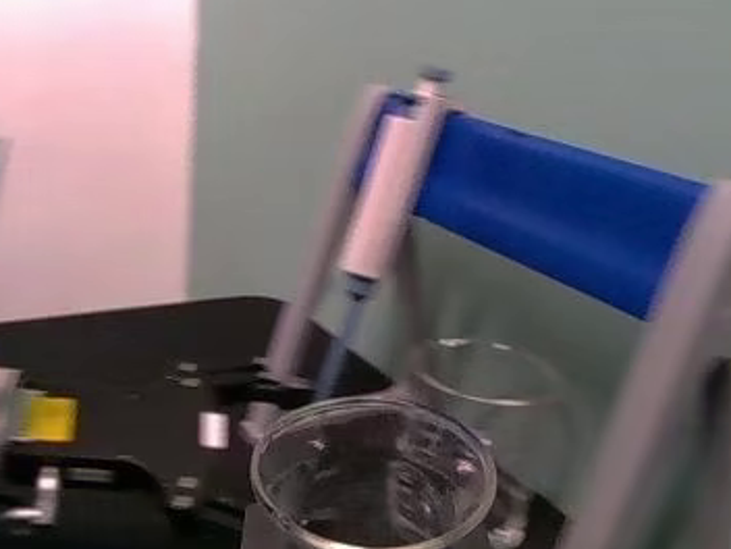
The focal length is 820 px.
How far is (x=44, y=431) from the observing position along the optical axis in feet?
1.196

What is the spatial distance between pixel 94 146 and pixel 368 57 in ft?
1.479

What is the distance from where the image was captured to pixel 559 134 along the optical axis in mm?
562

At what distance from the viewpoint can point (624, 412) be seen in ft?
1.259

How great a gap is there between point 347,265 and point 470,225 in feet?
0.276

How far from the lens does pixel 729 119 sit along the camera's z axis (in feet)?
1.506

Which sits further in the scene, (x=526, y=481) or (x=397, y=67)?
(x=397, y=67)

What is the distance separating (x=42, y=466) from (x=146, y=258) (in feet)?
2.548

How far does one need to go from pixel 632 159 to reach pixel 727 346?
169mm

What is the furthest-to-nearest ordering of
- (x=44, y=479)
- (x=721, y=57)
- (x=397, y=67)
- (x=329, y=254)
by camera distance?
(x=397, y=67) → (x=329, y=254) → (x=721, y=57) → (x=44, y=479)

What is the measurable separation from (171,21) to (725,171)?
29.33 inches

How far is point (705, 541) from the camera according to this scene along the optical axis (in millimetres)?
472

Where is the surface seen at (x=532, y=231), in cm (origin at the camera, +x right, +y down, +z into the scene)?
(9.0, -2.3, 45.0)

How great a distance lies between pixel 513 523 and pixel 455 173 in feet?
0.749

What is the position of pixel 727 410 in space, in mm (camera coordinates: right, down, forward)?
(181, 68, 416)

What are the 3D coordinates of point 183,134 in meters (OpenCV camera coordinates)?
(-0.240, -0.185, 1.070)

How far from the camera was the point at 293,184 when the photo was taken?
86.8 centimetres

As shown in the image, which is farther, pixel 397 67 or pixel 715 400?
pixel 397 67

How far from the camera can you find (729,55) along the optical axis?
17.90 inches

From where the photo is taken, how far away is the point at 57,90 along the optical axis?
38.27 inches

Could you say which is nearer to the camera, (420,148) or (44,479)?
(44,479)

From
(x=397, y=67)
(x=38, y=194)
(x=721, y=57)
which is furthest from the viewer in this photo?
(x=38, y=194)

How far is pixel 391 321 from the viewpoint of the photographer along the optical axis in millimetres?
752
